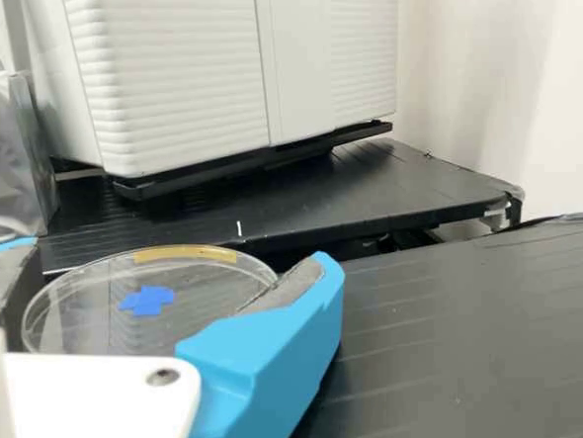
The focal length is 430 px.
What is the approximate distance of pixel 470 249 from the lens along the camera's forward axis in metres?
0.207

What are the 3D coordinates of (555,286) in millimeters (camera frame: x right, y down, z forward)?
(106, 27, 172)

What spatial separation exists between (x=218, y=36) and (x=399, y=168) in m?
0.198

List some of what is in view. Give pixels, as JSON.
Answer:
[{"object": "yellowish strip", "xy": [186, 253]}, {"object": "clear round dish", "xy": [88, 323]}]

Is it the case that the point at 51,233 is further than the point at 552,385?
Yes

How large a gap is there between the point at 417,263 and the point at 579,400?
86 mm

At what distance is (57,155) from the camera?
1.338ft

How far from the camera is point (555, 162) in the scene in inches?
13.83

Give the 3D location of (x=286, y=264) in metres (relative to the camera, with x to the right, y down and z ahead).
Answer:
(-0.004, 0.032, 0.297)

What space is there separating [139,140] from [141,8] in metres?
0.085

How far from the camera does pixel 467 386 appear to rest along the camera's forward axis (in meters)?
0.127

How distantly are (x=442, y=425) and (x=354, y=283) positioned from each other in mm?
75

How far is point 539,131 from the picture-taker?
360 millimetres

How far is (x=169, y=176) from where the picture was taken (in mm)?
332

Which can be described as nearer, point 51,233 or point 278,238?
point 278,238

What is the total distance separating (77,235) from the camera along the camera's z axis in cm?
32.9

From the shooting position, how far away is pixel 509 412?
0.118 meters

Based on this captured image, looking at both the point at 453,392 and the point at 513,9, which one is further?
the point at 513,9
